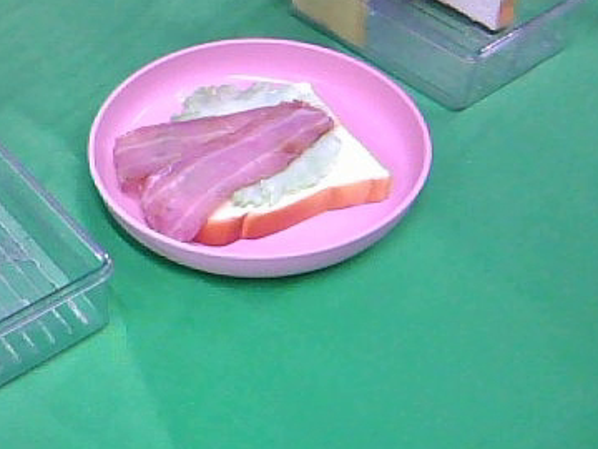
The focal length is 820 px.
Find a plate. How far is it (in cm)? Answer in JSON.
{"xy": [377, 110], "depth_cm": 54.2}
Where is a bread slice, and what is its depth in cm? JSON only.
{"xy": [495, 2], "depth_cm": 60.8}
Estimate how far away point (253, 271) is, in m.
0.464
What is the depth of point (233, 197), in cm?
48.6
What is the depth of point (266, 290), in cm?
47.5
